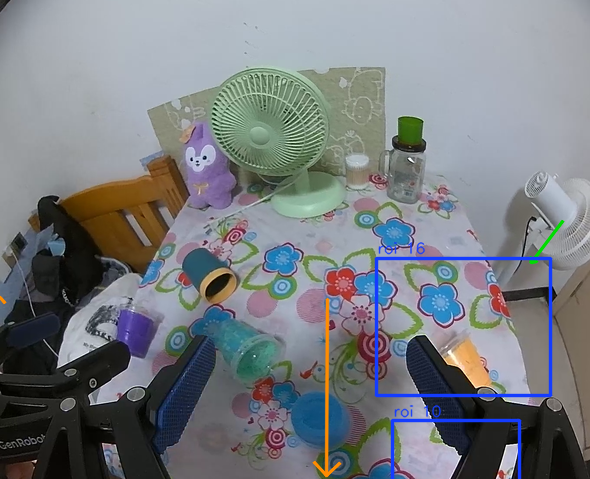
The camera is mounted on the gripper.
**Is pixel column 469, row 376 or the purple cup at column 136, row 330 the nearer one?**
That would be pixel column 469, row 376.

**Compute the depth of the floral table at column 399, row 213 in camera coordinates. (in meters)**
Roughly 0.543 m.

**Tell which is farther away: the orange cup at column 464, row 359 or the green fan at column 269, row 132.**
The green fan is farther.

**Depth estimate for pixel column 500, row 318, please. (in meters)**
Depth: 0.322 m.

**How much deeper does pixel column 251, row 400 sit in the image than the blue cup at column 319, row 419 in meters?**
0.095 m farther.

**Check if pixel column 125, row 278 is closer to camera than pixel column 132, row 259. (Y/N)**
Y

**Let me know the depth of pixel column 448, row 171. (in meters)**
Somewhere near 0.637 m.

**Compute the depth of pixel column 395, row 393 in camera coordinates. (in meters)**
The depth is 0.286 m.

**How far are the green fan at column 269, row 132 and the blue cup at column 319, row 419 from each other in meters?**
The distance is about 0.405 m.

